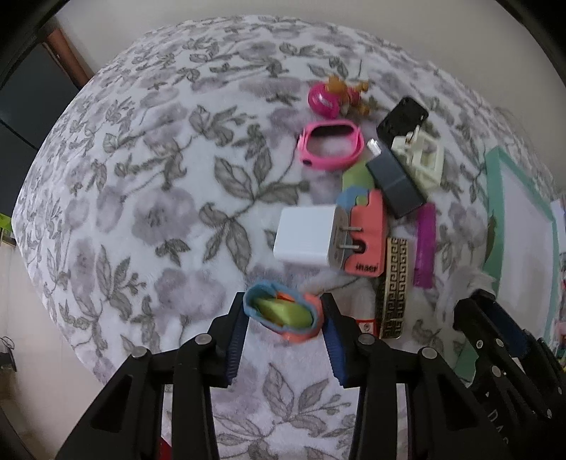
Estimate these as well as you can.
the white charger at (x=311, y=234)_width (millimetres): 49
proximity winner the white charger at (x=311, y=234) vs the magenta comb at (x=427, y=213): white charger
